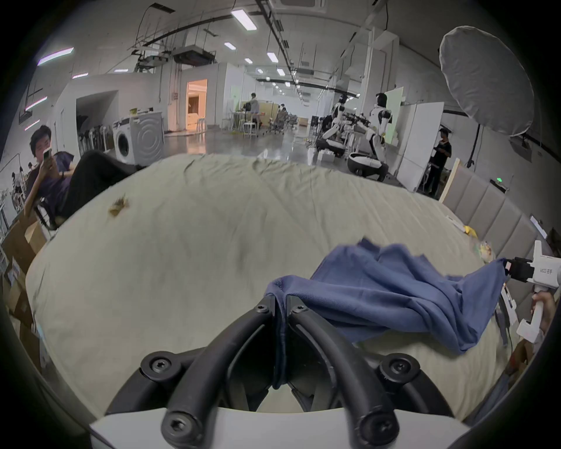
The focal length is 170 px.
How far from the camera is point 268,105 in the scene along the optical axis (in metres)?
5.413

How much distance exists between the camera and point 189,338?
0.563 feet

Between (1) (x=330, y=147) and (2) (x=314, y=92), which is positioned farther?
(2) (x=314, y=92)

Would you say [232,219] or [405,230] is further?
[405,230]

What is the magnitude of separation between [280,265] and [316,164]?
9.722 ft

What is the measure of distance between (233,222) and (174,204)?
0.670 feet

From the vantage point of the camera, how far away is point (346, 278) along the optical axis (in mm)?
251

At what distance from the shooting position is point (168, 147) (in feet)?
11.180

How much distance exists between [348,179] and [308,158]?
272.2 centimetres

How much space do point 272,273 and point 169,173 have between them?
2.143 ft

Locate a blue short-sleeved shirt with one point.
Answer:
(395, 291)

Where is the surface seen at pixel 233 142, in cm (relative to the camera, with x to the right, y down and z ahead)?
(-122.5, -217.2, 390.1)

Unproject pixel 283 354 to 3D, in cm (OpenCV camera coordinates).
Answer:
(0.2, 8.1, 8.4)

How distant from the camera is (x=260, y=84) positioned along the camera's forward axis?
5.260 m

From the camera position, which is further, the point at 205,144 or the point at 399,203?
the point at 205,144

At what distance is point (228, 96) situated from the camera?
5.277 metres

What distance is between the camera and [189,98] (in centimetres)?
509.4

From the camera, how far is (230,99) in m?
5.435
